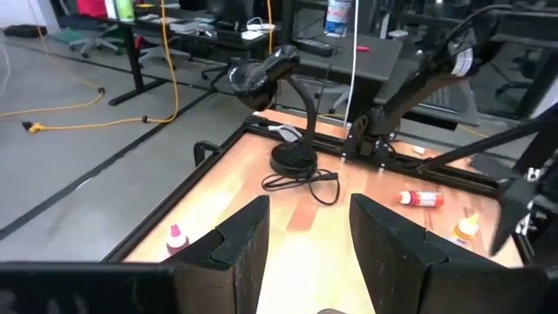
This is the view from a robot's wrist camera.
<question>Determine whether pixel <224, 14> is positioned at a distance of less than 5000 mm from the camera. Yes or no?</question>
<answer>Yes.</answer>
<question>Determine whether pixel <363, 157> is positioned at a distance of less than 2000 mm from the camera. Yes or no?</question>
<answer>Yes.</answer>
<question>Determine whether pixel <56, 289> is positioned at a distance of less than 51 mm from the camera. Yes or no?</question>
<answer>Yes.</answer>
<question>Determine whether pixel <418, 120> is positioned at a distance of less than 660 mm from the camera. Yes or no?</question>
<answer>No.</answer>
